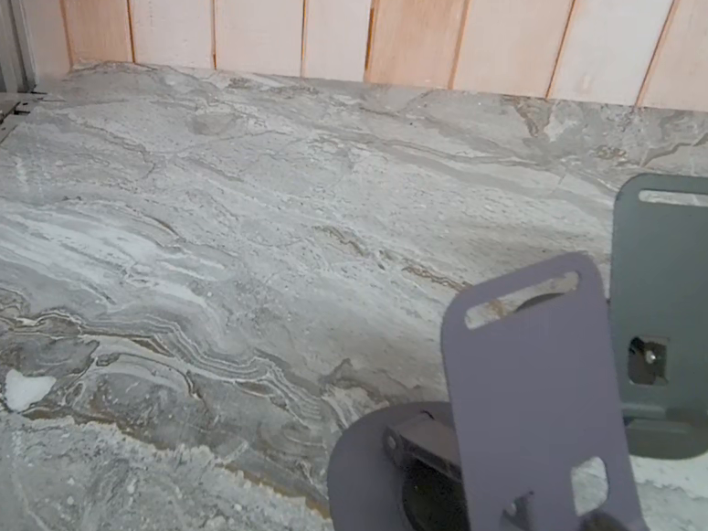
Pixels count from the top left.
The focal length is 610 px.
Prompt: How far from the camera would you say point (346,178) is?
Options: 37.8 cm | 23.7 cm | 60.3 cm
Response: 37.8 cm

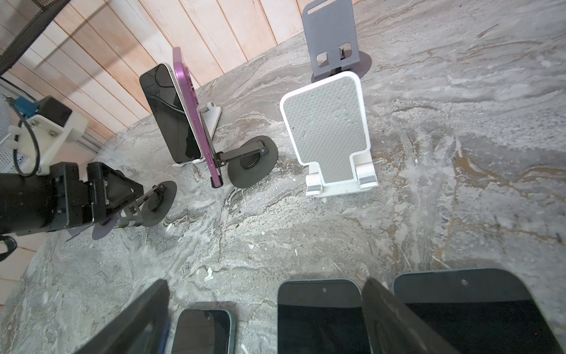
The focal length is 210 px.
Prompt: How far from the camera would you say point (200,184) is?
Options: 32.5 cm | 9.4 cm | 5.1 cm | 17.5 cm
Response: 32.5 cm

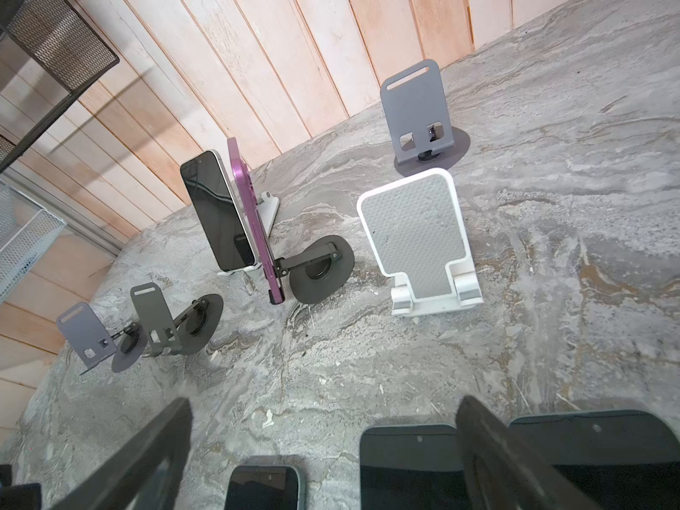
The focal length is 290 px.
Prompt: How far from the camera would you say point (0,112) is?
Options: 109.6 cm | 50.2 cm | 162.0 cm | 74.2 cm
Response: 50.2 cm

